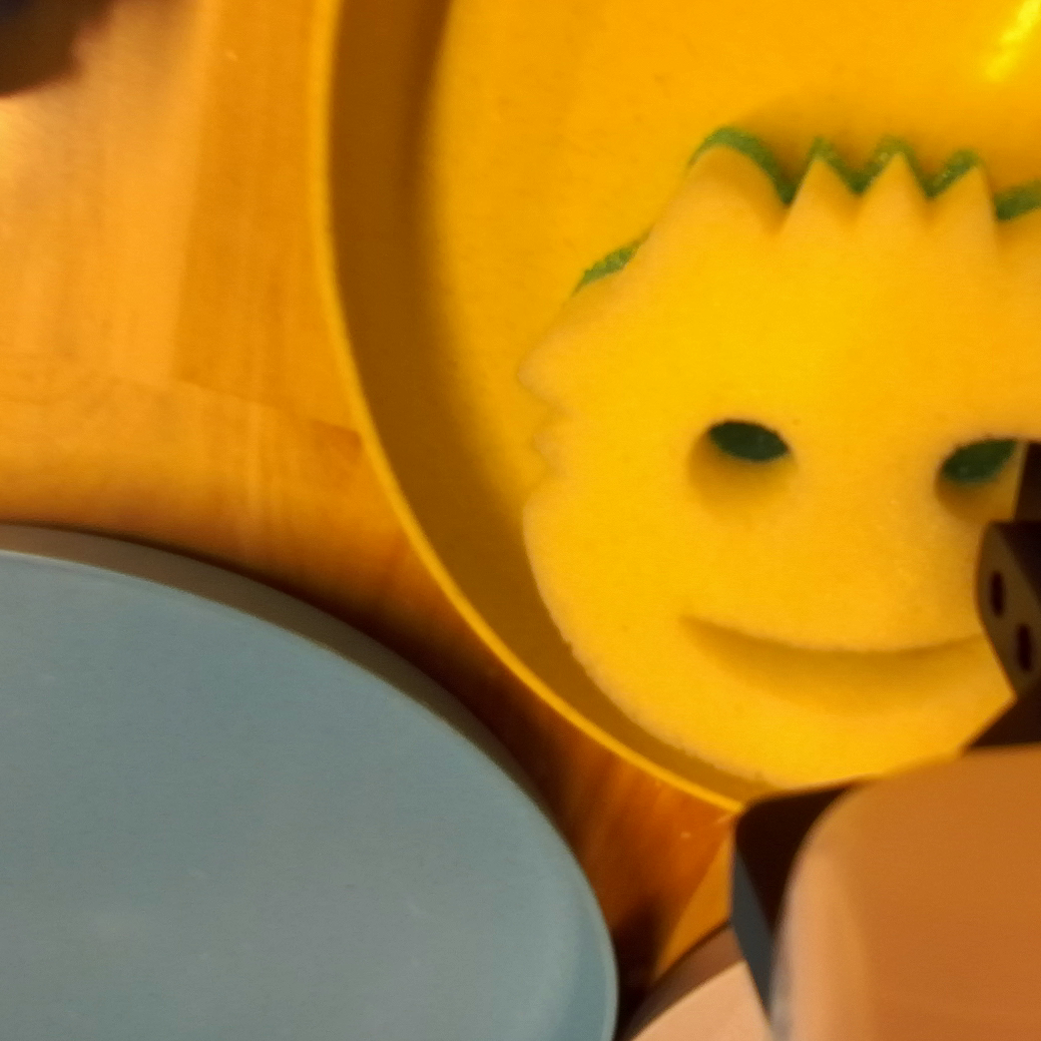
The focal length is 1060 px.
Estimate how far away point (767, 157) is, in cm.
15.9
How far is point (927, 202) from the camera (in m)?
0.142
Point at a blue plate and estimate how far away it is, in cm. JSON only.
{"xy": [130, 839], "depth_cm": 24.9}
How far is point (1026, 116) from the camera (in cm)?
17.0
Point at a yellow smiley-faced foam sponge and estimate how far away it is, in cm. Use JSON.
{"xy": [808, 360], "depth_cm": 14.6}
